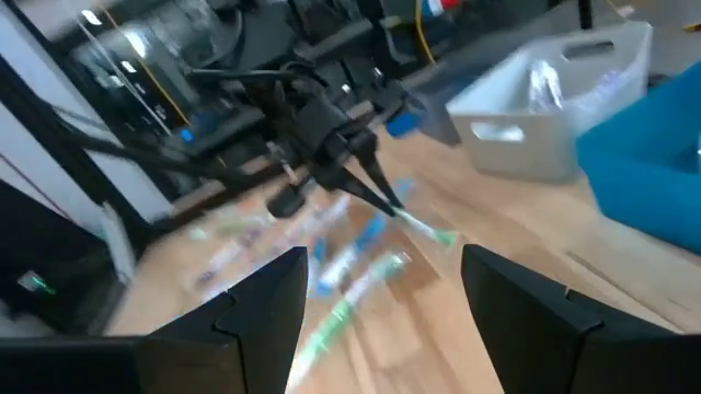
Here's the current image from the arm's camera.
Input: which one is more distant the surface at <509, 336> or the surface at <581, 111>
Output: The surface at <581, 111>
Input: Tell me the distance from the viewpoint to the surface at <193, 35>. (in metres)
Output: 3.228 m
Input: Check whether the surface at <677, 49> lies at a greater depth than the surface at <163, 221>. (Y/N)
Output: Y
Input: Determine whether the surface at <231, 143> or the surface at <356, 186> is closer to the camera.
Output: The surface at <356, 186>
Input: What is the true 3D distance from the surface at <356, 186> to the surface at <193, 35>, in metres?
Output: 3.565 m
